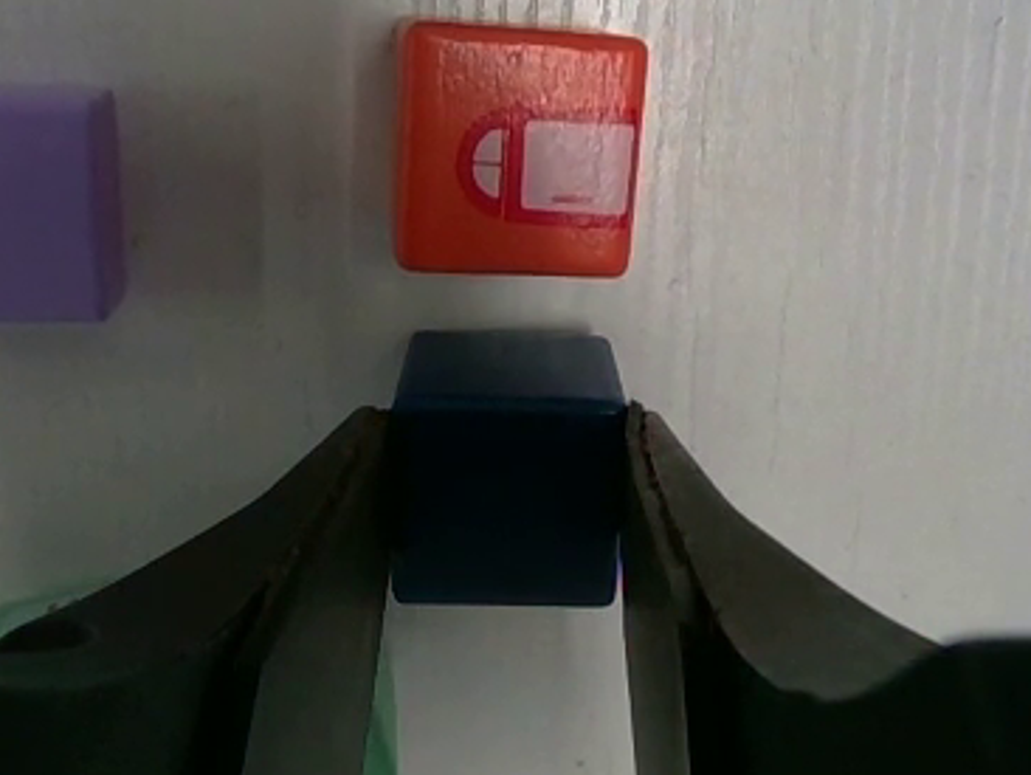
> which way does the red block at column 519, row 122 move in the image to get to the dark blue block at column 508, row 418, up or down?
Down
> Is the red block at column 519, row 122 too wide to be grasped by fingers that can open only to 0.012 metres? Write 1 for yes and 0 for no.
1
